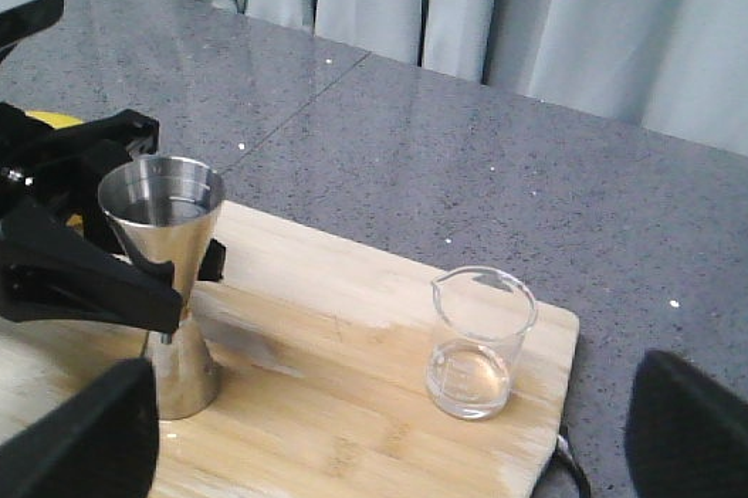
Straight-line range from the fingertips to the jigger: 19 cm.
